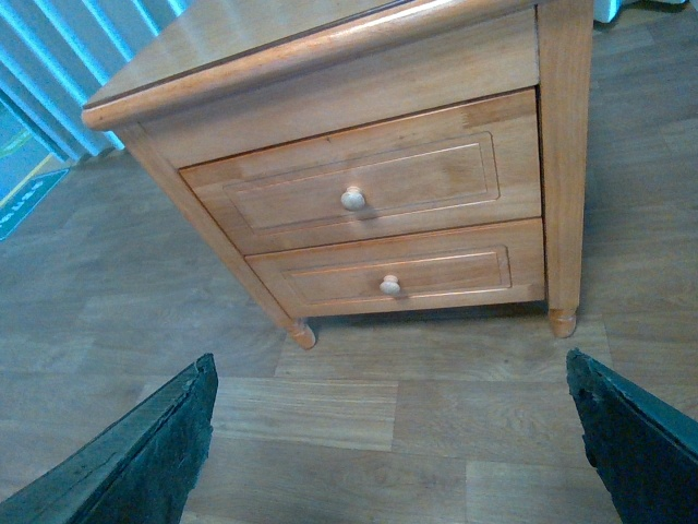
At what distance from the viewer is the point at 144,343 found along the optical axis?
907 mm

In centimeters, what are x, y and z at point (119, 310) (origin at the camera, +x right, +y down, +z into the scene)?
(-53.4, 10.0, 100.1)

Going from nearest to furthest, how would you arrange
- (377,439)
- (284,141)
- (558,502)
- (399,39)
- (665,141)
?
(399,39), (284,141), (558,502), (377,439), (665,141)

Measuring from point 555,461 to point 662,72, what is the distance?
3.487 feet

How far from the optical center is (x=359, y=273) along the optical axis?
559mm

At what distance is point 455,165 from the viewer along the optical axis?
16.13 inches

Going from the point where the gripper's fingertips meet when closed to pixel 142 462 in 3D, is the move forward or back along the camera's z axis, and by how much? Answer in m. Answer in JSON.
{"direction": "back", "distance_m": 0.032}

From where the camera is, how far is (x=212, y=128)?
41.4 cm

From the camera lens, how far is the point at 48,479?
2.36 inches

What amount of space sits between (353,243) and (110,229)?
1051 mm

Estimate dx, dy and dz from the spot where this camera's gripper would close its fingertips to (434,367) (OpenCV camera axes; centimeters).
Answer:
(12.7, 13.6, 58.9)

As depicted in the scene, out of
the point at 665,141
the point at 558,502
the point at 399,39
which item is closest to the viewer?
the point at 399,39

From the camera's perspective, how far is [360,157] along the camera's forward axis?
41.7 cm

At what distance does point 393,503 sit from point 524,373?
263 millimetres

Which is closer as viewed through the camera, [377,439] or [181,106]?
[181,106]

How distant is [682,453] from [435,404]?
60.9cm

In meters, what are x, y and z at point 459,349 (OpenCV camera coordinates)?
(0.177, 0.133, 0.698)

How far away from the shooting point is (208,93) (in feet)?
1.244

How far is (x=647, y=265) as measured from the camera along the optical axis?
2.346 feet

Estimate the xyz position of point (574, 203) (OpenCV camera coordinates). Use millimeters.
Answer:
(225, -64, 433)

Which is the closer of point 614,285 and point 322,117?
point 322,117

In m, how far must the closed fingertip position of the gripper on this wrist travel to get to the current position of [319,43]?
0.314

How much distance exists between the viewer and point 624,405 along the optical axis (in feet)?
0.266

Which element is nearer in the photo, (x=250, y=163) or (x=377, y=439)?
(x=250, y=163)

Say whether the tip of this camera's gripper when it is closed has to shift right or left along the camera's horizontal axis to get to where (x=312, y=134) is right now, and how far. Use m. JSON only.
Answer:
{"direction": "left", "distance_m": 0.042}

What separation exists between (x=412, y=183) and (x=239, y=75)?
7.36 inches

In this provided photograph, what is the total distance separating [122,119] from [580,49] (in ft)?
1.300
